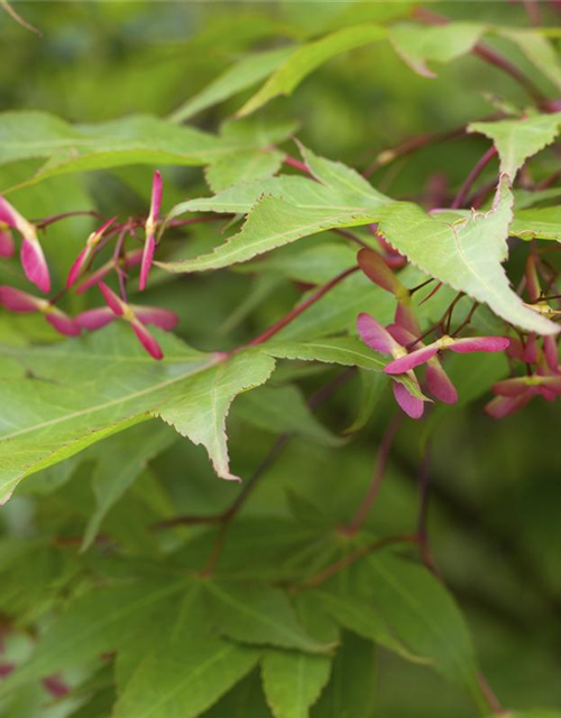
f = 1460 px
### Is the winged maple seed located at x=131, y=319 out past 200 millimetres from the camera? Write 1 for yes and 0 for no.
1

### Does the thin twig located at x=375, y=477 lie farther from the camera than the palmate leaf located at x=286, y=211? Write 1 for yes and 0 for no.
1

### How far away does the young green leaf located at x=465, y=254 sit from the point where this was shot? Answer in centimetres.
~29.5 centimetres

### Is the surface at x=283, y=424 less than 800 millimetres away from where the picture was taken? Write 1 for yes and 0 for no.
1

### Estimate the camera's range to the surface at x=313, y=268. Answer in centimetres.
~40.9 centimetres

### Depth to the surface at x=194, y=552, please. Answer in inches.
~17.2 inches

